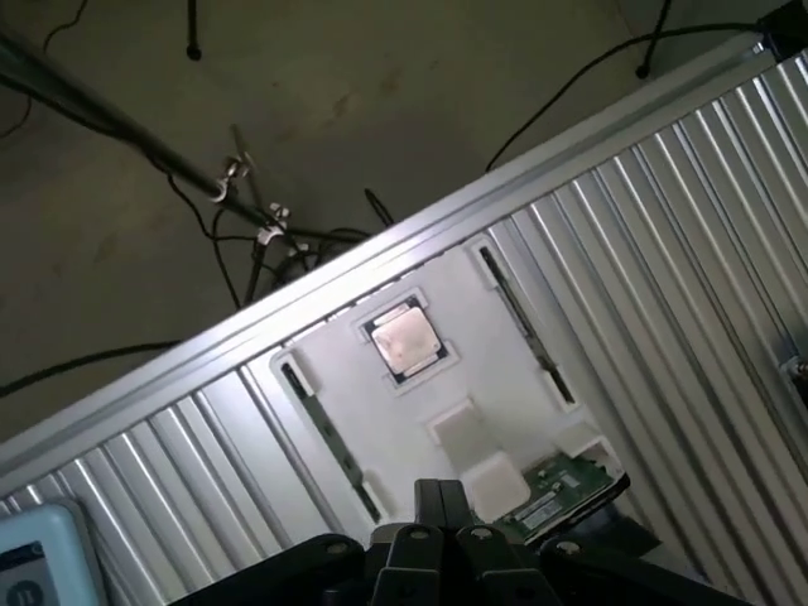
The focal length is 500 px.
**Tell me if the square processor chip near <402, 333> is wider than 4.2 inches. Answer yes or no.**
No

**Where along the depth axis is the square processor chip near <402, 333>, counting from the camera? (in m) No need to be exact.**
It's 0.37 metres away.

